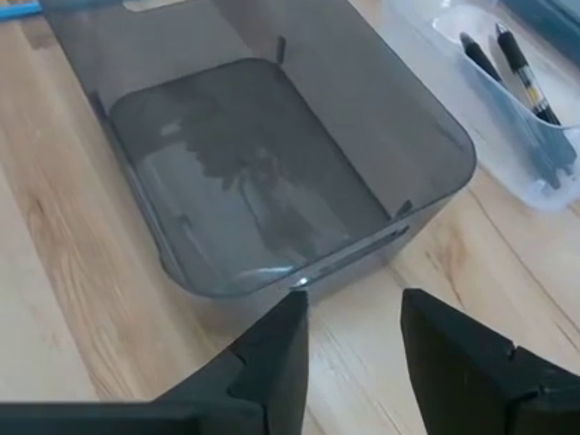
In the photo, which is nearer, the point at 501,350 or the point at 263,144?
the point at 501,350

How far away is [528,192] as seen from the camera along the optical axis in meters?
0.277

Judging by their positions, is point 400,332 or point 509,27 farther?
point 509,27

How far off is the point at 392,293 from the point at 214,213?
0.355 feet

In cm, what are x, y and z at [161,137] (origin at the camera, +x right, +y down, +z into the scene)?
(-7.8, -4.9, 28.5)

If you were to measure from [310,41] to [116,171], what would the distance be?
0.459 ft

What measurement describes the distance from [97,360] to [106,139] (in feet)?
0.432

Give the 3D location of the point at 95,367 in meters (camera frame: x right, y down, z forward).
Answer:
(-0.090, 0.070, 0.216)

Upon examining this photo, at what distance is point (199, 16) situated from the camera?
0.291m

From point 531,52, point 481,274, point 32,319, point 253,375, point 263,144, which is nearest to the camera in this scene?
point 253,375

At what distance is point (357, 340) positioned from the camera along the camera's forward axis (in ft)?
0.756

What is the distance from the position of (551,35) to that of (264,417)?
40.6 cm

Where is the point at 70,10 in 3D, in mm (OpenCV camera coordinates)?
(-113, -107, 243)

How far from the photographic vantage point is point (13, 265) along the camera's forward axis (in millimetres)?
240

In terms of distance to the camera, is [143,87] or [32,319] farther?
[143,87]

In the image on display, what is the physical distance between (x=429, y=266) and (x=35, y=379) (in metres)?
0.205

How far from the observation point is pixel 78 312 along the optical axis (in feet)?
0.751

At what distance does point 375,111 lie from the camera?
0.812 feet

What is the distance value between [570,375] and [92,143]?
27.9 cm

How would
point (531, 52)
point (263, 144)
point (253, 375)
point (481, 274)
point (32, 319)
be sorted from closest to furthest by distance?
point (253, 375), point (32, 319), point (481, 274), point (263, 144), point (531, 52)

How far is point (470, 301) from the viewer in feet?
0.805

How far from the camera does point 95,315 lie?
22.9cm

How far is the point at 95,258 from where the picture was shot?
0.245 m
